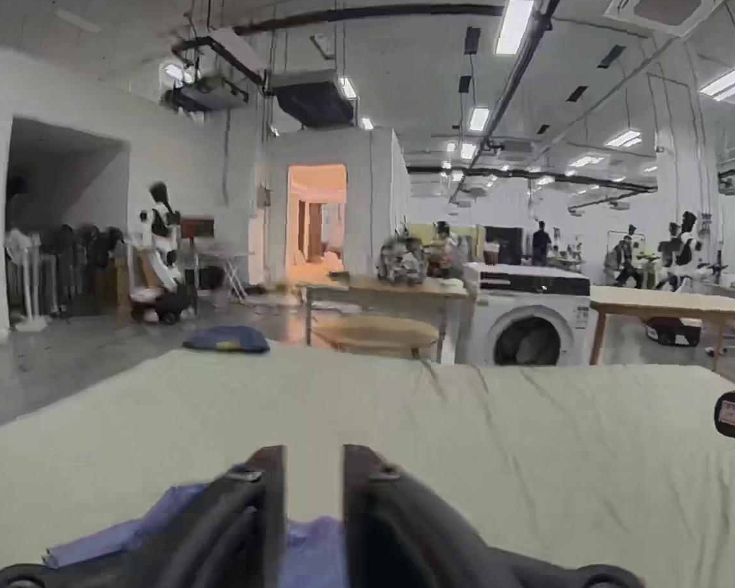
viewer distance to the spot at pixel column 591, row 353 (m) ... 1.7
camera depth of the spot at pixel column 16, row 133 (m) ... 2.7
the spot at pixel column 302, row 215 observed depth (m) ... 7.3
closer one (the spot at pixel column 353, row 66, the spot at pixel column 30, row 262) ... spot at pixel column 30, row 262
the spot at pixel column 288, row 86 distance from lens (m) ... 5.0
